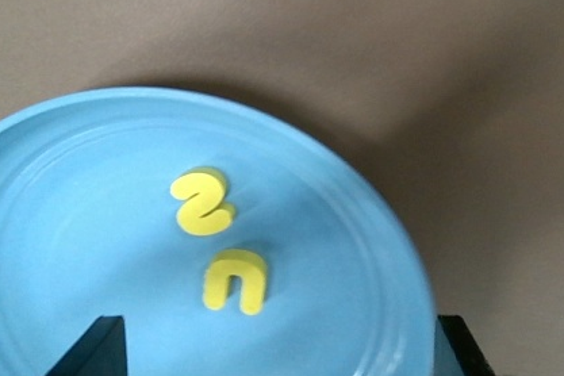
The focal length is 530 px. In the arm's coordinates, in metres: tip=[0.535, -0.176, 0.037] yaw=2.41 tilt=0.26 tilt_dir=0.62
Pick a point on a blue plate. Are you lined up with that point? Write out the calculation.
Blue plate: pixel (45, 230)
Where the gripper would land: (293, 258)
Offset right in the image ≈ -0.096 m
Offset up in the image ≈ 0.011 m
Image right, in the arm's axes = (cos(yaw), sin(yaw)) = (cos(2.41), sin(2.41)) = (-0.744, 0.668)
Image up, in the arm's axes = (-sin(yaw), cos(yaw)) = (-0.668, -0.744)
Move = offset right × image right + offset up × image up = -0.096 × (-0.744, 0.668) + 0.011 × (-0.668, -0.744) = (0.064, -0.072) m
New position = tip + move = (0.535, -0.176) + (0.064, -0.072) = (0.599, -0.248) m
Distance to move = √(0.064² + (-0.072)²) = 0.096 m
Lined up (within 0.02 m)? 0.096 ≥ 0.02, so no
